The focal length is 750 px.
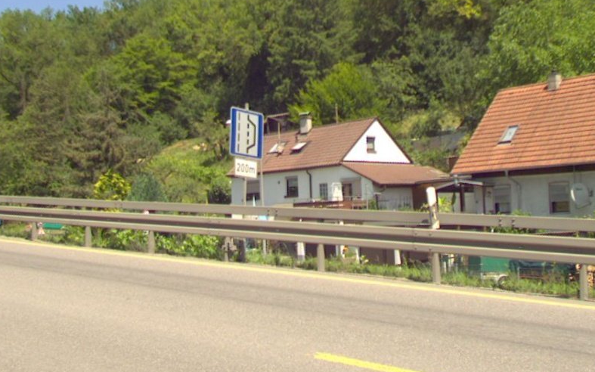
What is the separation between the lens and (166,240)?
14.7m

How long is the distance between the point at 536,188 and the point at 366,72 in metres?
40.7

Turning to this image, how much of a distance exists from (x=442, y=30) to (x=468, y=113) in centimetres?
2167

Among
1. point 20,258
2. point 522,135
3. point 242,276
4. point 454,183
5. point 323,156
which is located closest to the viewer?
point 242,276

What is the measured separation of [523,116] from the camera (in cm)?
3790

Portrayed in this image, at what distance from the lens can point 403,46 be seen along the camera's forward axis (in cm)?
7467

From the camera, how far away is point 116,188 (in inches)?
1932

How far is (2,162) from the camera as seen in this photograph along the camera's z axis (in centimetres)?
7654

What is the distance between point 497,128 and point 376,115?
745 inches

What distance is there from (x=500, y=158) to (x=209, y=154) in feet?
142

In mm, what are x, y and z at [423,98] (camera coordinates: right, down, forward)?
(11524, -7894, 69904)

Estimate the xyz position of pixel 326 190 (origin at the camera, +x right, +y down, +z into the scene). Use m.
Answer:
(1.77, 0.21, 45.87)

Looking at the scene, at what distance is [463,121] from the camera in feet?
180

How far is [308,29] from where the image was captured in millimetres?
68239

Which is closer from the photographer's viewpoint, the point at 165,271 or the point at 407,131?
the point at 165,271

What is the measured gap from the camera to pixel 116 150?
50871 mm

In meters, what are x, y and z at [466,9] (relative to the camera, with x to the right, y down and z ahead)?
(15.74, -16.01, 70.54)

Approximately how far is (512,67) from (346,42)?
2393 centimetres

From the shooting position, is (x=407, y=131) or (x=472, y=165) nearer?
(x=472, y=165)

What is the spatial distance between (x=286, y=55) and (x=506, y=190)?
3573 cm

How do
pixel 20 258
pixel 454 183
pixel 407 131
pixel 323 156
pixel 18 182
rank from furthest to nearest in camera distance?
1. pixel 18 182
2. pixel 407 131
3. pixel 323 156
4. pixel 454 183
5. pixel 20 258

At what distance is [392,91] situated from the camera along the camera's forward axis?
62.1 metres

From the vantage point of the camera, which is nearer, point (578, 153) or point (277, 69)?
point (578, 153)
